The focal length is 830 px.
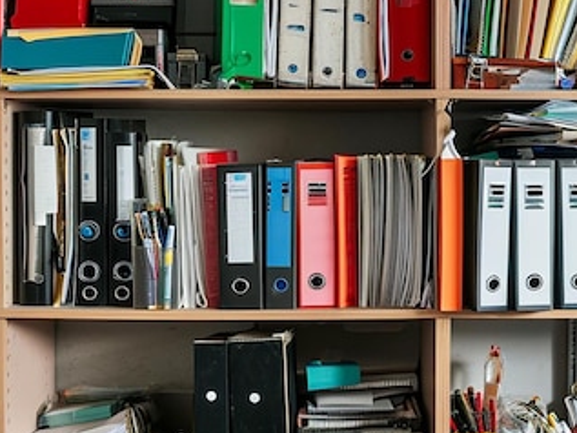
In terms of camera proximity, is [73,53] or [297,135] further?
[297,135]

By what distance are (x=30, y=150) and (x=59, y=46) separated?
8.7 inches

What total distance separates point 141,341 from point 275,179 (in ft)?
2.11

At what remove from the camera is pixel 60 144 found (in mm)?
1735

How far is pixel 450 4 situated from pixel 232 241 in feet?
2.14

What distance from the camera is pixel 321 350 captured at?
2058mm

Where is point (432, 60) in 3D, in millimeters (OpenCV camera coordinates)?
(294, -318, 1700)

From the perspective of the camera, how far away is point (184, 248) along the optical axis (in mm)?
1738

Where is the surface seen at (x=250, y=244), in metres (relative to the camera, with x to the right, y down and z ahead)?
(-0.08, 0.06, 1.70)

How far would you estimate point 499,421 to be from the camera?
6.09ft

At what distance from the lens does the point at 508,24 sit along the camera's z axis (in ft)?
5.92

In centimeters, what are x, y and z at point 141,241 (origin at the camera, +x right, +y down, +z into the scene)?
(-30, 5, 171)

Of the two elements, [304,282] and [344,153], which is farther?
[344,153]

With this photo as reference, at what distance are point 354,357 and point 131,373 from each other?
0.56m

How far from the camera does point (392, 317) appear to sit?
1.67 meters

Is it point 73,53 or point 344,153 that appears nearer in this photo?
point 73,53

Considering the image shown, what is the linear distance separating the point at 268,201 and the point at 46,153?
0.47m

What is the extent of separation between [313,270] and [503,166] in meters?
0.43

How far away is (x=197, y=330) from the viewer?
209 cm

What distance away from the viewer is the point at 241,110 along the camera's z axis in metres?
2.02

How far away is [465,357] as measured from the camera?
6.70 ft
